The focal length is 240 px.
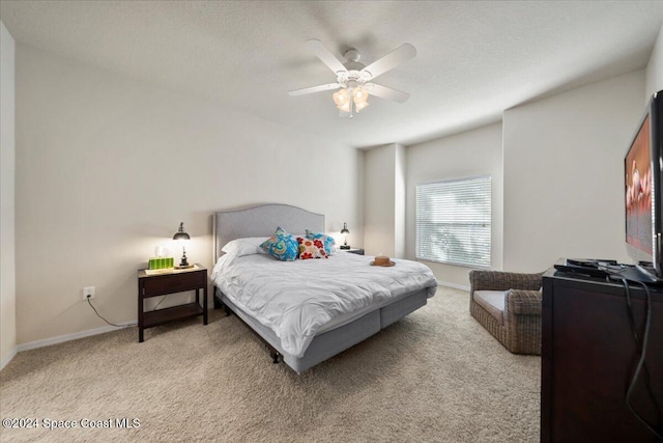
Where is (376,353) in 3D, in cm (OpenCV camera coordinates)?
(41, 119, 216)

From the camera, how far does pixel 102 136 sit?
8.22 feet

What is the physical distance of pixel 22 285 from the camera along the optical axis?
2.15 m

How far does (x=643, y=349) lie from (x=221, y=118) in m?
3.98

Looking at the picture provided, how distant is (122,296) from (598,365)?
3666 millimetres

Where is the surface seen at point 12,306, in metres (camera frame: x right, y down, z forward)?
(-2.75, 0.73, 2.07)

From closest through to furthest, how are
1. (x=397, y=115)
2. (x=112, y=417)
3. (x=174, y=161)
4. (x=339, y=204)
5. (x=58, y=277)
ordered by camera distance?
(x=112, y=417)
(x=58, y=277)
(x=174, y=161)
(x=397, y=115)
(x=339, y=204)

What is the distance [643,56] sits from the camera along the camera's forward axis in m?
2.20

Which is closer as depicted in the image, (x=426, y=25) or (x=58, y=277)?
(x=426, y=25)

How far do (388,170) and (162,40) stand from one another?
3839mm

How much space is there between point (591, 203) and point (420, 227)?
2.42 m

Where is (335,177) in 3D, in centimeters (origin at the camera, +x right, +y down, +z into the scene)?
(7, -86, 472)

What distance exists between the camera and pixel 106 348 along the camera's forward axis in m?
2.21

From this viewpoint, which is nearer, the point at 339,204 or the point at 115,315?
the point at 115,315

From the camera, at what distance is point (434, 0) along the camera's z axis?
1655 millimetres

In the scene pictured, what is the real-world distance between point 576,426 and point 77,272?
375 cm

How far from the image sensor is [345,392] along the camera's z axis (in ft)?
5.51

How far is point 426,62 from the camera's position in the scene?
7.59 feet

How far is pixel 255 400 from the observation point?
5.27 ft

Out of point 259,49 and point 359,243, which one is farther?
point 359,243

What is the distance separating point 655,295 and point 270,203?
3.62 meters

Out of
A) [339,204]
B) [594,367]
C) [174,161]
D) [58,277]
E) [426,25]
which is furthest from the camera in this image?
[339,204]

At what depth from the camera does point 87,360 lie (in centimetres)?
202
